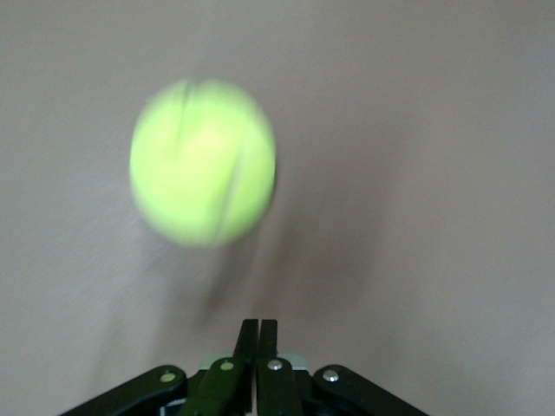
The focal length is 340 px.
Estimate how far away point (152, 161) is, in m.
0.17
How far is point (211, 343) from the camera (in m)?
0.18
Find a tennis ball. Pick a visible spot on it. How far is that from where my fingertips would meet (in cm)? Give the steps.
Where the fingertips would meet: at (259, 338), depth ≈ 16.4 cm
Tennis ball: at (203, 156), depth ≈ 17.2 cm
Forward = object depth - fingertip depth = 17.2 - 16.4 = 0.8 cm
Right of the fingertips ≈ -2.9 cm
Down from the fingertips ≈ -9.1 cm
Total distance = √(forward² + right² + down²) = √(0.8² + (-2.9)² + (-9.1)²) = 9.6 cm
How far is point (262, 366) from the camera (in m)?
0.12
